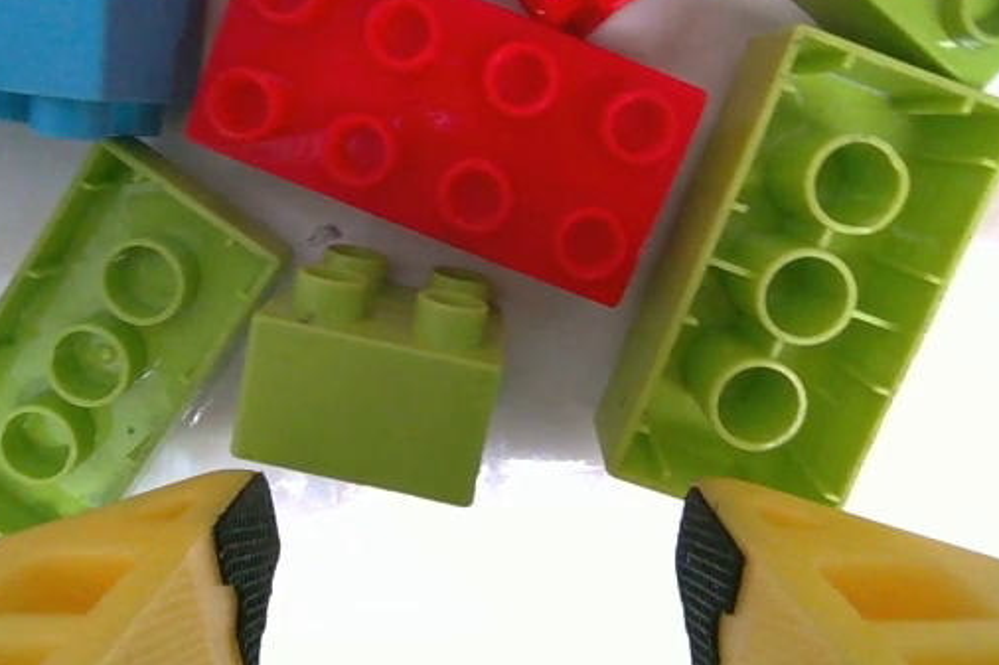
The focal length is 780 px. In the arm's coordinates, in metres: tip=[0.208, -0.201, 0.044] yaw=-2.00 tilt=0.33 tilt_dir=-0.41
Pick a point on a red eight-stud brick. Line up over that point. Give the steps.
Red eight-stud brick: pixel (445, 135)
Going straight down, the gripper lands at: (475, 492)
Gap right in the picture ≈ -0.004 m
Gap up in the picture ≈ 0.045 m
Picture right, in the arm's axes = (cos(yaw), sin(yaw)) = (cos(-2.00), sin(-2.00)) = (-0.416, -0.909)
Picture up, in the arm's axes = (-sin(yaw), cos(yaw)) = (0.909, -0.416)
Move = gap right × picture right + gap up × picture up = -0.004 × (-0.416, -0.909) + 0.045 × (0.909, -0.416) = (0.043, -0.015) m
Target = tip + move = (0.208, -0.201) + (0.043, -0.015) = (0.251, -0.216) m
Distance to move = √(0.043² + (-0.015)²) = 0.046 m
Lined up before the move (within 0.02 m)? 0.046 ≥ 0.02, so no
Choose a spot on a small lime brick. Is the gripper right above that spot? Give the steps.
Small lime brick: pixel (368, 381)
Going straight down, the gripper lands at: (475, 492)
Gap right in the picture ≈ -0.014 m
Gap up in the picture ≈ 0.014 m
Picture right, in the arm's axes = (cos(yaw), sin(yaw)) = (cos(-2.00), sin(-2.00)) = (-0.416, -0.909)
Picture up, in the arm's axes = (-sin(yaw), cos(yaw)) = (0.909, -0.416)
Move = gap right × picture right + gap up × picture up = -0.014 × (-0.416, -0.909) + 0.014 × (0.909, -0.416) = (0.019, 0.007) m
Target = tip + move = (0.208, -0.201) + (0.019, 0.007) = (0.227, -0.194) m
Distance to move = √(0.019² + 0.007²) = 0.02025 m
Lined up (within 0.02 m)? 0.02025 ≥ 0.02, so no
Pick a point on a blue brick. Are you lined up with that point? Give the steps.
Blue brick: pixel (10, 26)
Going straight down, the gripper lands at: (475, 492)
Gap right in the picture ≈ -0.056 m
Gap up in the picture ≈ 0.058 m
Picture right, in the arm's axes = (cos(yaw), sin(yaw)) = (cos(-2.00), sin(-2.00)) = (-0.416, -0.909)
Picture up, in the arm's axes = (-sin(yaw), cos(yaw)) = (0.909, -0.416)
Move = gap right × picture right + gap up × picture up = -0.056 × (-0.416, -0.909) + 0.058 × (0.909, -0.416) = (0.076, 0.027) m
Target = tip + move = (0.208, -0.201) + (0.076, 0.027) = (0.284, -0.174) m
Distance to move = √(0.076² + 0.027²) = 0.081 m
Lined up (within 0.02 m)? 0.081 ≥ 0.02, so no
